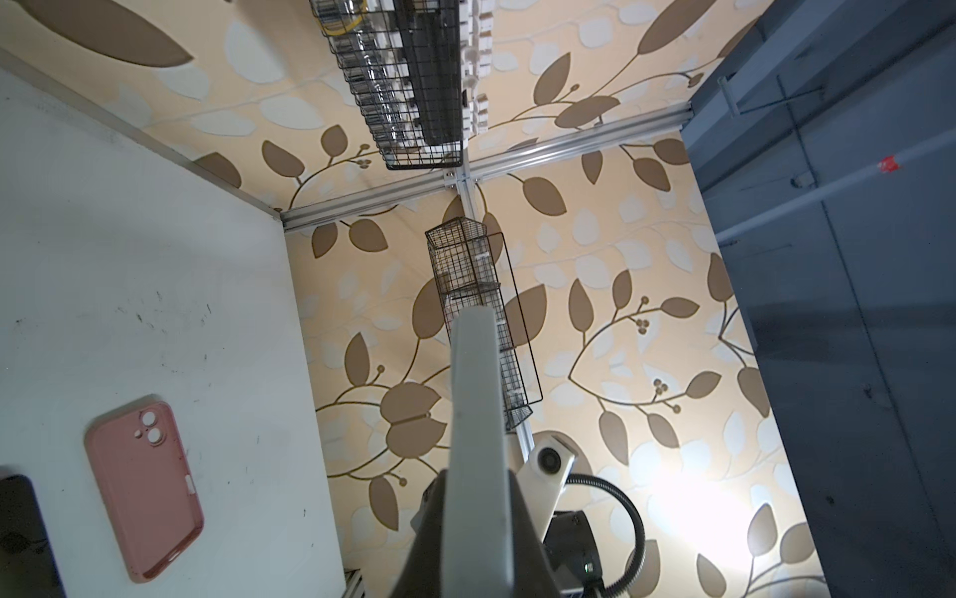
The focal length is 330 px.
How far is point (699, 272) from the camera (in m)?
0.748
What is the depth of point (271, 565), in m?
0.476
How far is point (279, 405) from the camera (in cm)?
57.4
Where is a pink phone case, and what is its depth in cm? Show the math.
Pixel: (141, 468)
Opposite edges: (123, 411), (170, 562)
Span in the image = √((170 − 123)² + (562 − 411)²) = 158 px
Real span ≈ 15.4 cm
Depth = focal length × real span ÷ span in the image = 330 × 15.4 ÷ 158 = 32.2 cm
